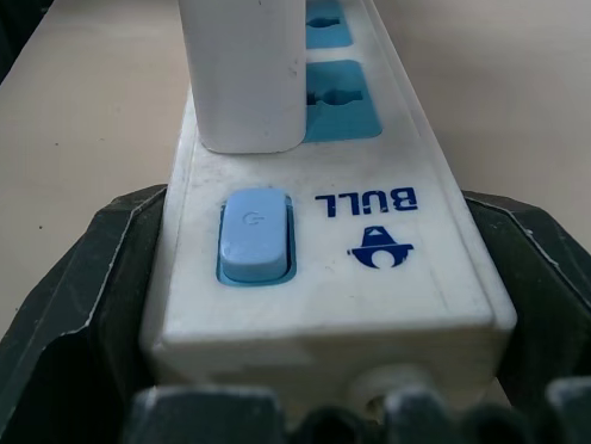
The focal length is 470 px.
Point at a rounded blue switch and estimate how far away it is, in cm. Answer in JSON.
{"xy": [254, 234], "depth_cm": 7.5}
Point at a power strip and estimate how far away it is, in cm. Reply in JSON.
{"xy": [373, 216], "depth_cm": 8.0}
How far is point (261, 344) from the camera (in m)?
0.066
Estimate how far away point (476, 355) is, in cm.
6.9
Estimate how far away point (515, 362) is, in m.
0.067
